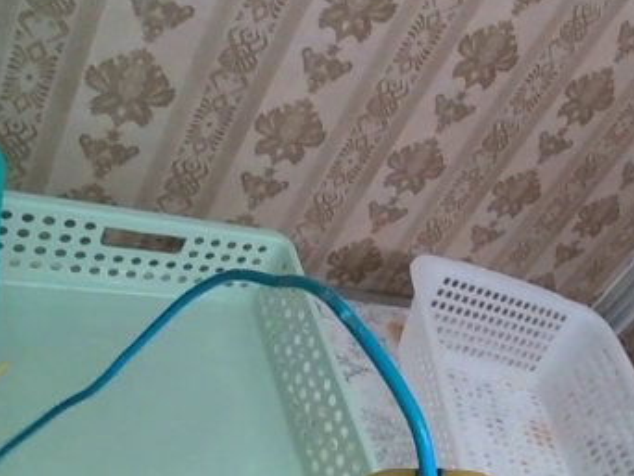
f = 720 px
How far are the spot at x=627, y=428 and the spot at x=542, y=132 from each other? Use cm. 31.6 centimetres
What's the extra depth of the spot at x=542, y=132 beyond the spot at x=577, y=2? Use cm. 10.0 centimetres
What is the depth value of the spot at x=436, y=139? Use cm. 70.9 centimetres
What's the z-distance of the spot at x=627, y=428 from the camera? Use cm. 68.8 centimetres
